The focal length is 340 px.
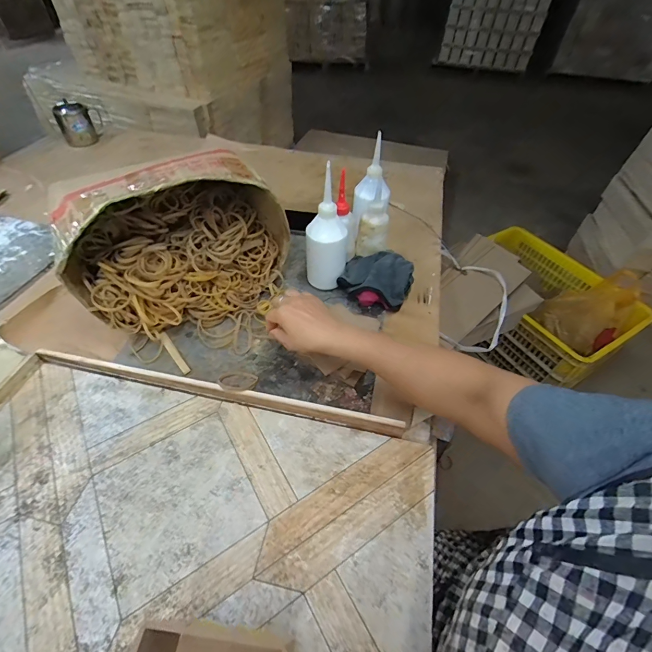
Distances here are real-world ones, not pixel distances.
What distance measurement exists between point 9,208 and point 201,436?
30.80 inches

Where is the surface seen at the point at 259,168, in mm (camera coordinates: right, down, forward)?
(-198, -469, 1025)

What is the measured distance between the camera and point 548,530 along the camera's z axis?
0.241 metres

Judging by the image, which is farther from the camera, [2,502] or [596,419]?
[2,502]

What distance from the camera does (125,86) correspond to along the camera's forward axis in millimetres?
1588

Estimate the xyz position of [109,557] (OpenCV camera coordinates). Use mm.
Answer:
(-234, 250, 372)

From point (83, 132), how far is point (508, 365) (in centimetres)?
160.0

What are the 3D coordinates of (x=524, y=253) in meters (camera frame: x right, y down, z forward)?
(0.855, -0.313, 1.482)

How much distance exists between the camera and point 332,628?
33.7cm

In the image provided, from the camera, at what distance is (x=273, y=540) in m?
0.383

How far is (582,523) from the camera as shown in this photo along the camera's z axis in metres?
0.222

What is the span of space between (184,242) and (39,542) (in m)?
0.424

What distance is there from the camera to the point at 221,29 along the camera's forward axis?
1355mm

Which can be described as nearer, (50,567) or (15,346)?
(50,567)

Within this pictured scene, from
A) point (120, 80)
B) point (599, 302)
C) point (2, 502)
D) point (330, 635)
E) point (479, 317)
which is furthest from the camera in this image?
point (120, 80)

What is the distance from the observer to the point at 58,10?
1487 millimetres

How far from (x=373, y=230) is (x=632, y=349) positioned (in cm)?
143.2

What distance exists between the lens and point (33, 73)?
1.713 m

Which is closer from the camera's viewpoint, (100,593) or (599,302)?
(100,593)

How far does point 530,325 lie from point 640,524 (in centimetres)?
106.7

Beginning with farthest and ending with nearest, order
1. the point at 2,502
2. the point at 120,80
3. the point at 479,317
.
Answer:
the point at 120,80
the point at 479,317
the point at 2,502

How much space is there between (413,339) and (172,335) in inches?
15.70

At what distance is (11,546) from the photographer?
37.8cm
